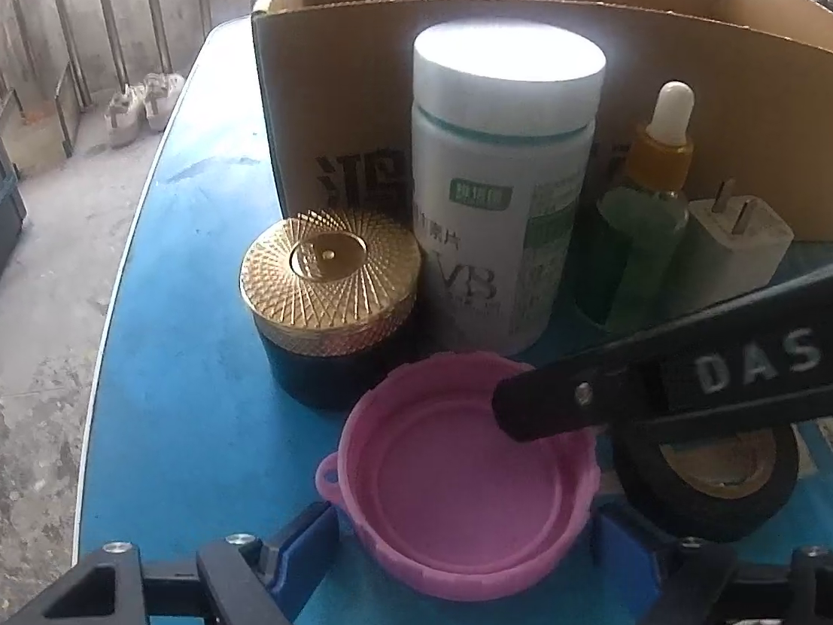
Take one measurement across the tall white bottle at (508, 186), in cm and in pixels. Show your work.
Real size: about 4.5 cm
Endpoints: (414, 181), (579, 191)
Size in pixels = sqrt((579 - 414)^2 + (191 - 181)^2) = 165 px
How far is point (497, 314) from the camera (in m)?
0.173
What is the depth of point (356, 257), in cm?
16.6
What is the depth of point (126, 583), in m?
0.074
